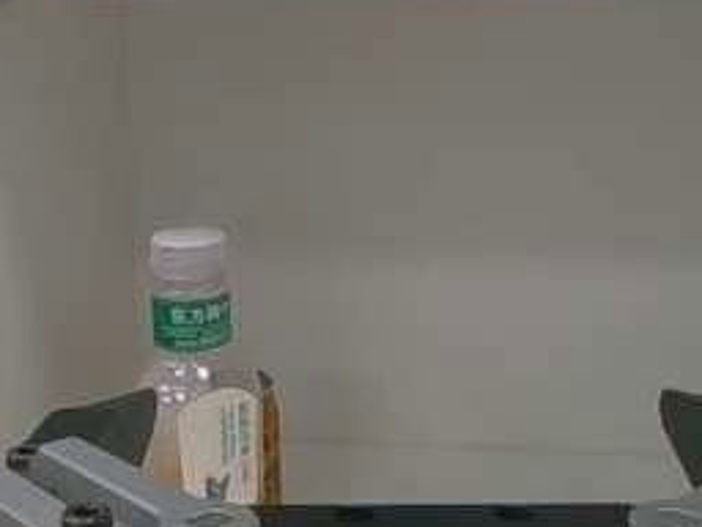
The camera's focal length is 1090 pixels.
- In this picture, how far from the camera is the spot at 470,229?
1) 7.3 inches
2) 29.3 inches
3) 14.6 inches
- 2
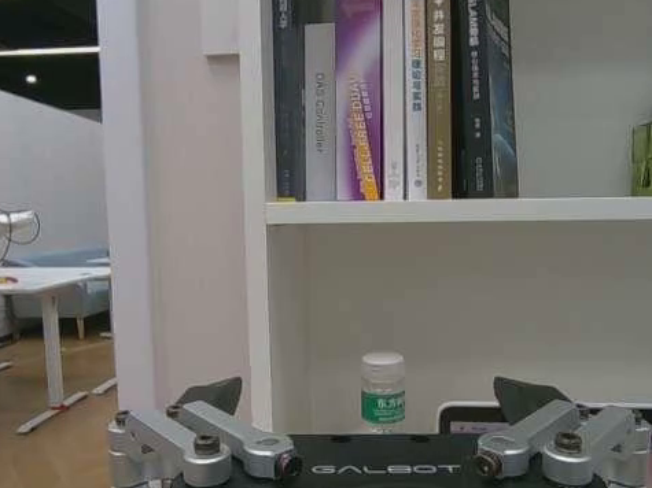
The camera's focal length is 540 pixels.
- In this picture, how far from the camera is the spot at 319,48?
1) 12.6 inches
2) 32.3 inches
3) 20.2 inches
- 3
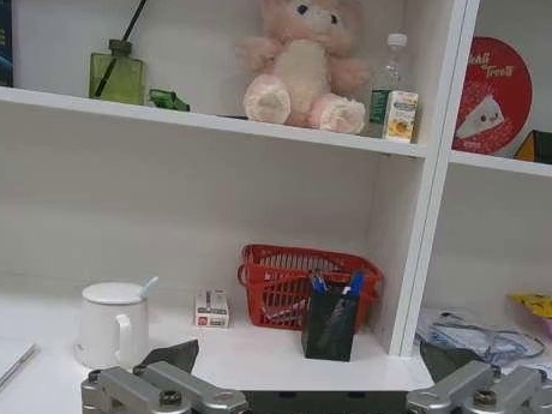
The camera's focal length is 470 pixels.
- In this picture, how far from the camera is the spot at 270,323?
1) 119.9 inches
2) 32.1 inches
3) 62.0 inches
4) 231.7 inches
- 2
